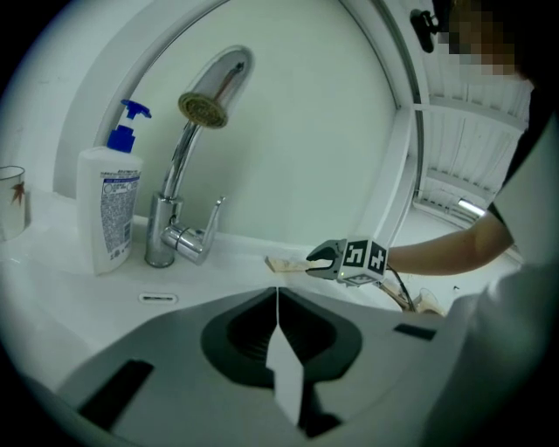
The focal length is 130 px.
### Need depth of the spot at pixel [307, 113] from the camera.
Around 16.0 in.

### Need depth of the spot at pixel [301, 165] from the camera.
Around 19.3 in.

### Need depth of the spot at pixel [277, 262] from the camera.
Around 14.0 in.

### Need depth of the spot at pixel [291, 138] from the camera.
Around 16.5 in.

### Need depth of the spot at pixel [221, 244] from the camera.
Around 10.8 in.

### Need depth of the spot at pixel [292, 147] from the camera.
Around 17.1 in.

